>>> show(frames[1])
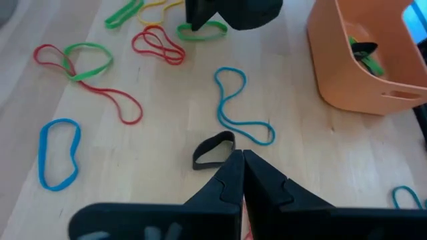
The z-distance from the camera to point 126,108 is 24.1 cm.
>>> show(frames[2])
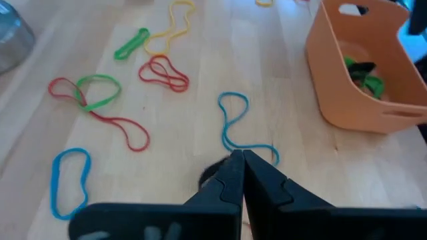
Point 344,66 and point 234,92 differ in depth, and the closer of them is point 344,66.
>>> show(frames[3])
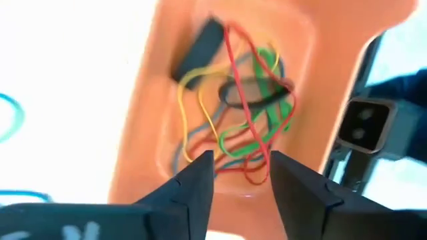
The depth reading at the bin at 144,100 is 18.1 cm.
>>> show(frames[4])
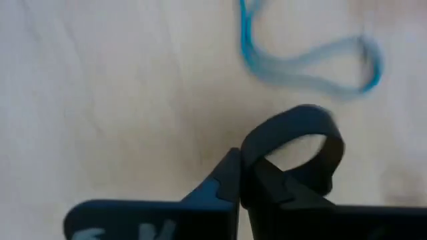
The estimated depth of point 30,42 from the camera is 10.6 cm.
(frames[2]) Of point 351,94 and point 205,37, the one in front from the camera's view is point 351,94.
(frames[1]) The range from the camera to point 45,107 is 22.5 cm.
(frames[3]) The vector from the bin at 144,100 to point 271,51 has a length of 11.7 cm.
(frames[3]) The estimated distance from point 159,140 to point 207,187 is 11.4 cm.
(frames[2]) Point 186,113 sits 27.6 cm from the camera.
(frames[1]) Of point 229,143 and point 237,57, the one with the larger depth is point 237,57.
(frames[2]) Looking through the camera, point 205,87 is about 30.0 cm away.
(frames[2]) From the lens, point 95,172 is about 22.5 cm away.
